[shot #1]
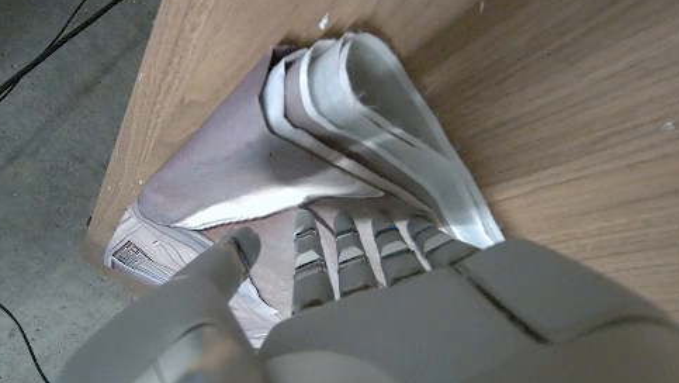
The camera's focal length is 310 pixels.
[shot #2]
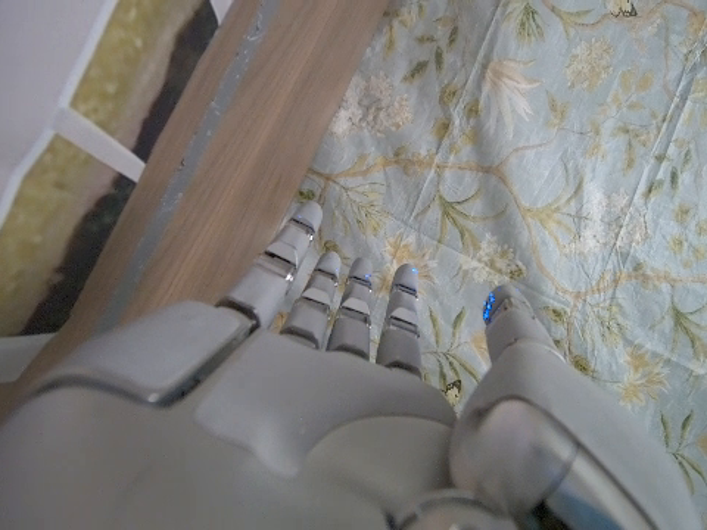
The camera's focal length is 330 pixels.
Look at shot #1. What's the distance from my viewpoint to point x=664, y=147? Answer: 13.4 centimeters
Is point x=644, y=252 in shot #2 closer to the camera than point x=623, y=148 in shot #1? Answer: No
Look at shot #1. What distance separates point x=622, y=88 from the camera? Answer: 12.5 centimeters
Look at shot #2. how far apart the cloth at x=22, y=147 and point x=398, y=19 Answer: 55.2 centimeters
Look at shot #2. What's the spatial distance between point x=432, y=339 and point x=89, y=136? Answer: 46.6 centimeters
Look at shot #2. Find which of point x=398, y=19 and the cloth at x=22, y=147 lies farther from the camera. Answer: Point x=398, y=19
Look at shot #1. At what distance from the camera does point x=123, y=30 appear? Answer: 83.0 centimeters
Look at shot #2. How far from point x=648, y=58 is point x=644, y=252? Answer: 29.7 centimeters
